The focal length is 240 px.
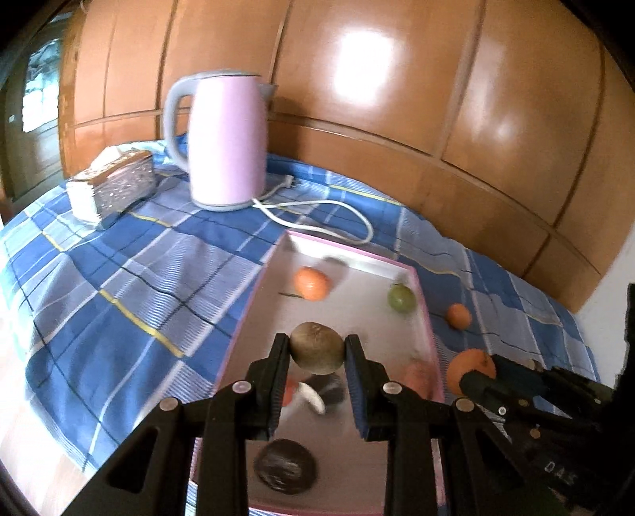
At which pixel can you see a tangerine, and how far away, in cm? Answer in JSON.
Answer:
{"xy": [312, 283], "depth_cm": 25.7}

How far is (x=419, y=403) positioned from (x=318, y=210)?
0.425m

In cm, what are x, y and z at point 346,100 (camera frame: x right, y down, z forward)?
(6.5, -36.4, 40.6)

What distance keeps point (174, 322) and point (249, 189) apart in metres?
0.267

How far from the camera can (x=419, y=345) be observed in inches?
9.83

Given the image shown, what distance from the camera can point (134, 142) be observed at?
21.61 inches

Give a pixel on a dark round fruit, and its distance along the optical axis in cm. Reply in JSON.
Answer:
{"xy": [285, 465], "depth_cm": 12.5}

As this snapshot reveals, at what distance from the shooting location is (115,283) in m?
0.232

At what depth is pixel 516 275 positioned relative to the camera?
509mm

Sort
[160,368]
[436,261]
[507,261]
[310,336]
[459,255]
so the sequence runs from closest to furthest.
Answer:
1. [310,336]
2. [160,368]
3. [436,261]
4. [459,255]
5. [507,261]

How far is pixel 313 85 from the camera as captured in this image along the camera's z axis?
1.313 ft

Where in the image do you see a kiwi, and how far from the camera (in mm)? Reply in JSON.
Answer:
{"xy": [316, 347], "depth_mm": 110}

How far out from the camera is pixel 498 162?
377mm

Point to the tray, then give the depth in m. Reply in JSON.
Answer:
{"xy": [425, 318], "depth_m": 0.258}

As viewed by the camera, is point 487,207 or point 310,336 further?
point 487,207

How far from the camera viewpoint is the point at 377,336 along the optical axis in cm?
25.8

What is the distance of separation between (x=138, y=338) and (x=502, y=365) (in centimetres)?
32.0

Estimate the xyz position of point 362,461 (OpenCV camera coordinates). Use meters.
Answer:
(0.038, 0.149, 0.154)

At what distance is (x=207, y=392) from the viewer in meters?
0.175

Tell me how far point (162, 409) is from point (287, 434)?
0.433 feet

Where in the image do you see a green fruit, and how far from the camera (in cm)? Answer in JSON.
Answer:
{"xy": [402, 299], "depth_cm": 28.1}

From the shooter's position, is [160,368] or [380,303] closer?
[160,368]
